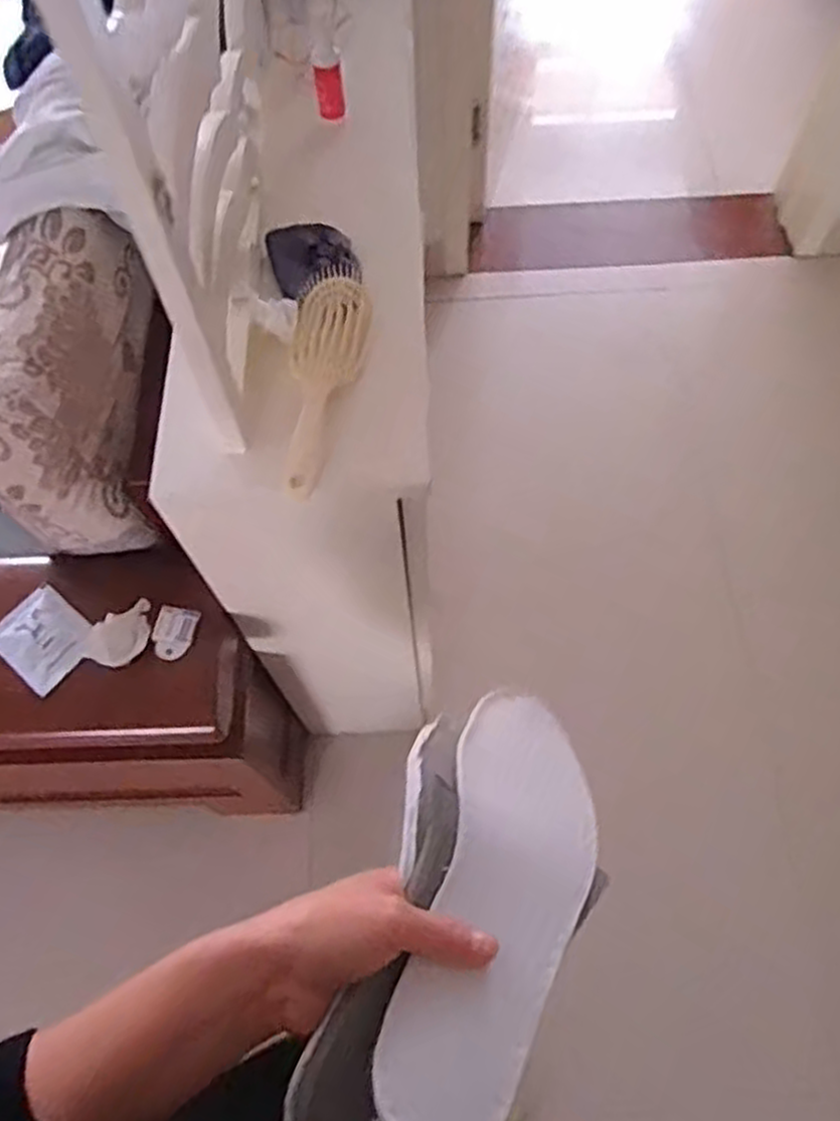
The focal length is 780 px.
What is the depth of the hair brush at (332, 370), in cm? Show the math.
Edge pixels: (340, 275), (303, 498)
True size parallel to the image plane ≈ 20.3 cm
Size in the image = √((340 − 303)² + (498 − 275)²) = 226 px
Depth = focal length × true size ÷ size in the image = 780 × 20.3 ÷ 226 = 70.1 cm
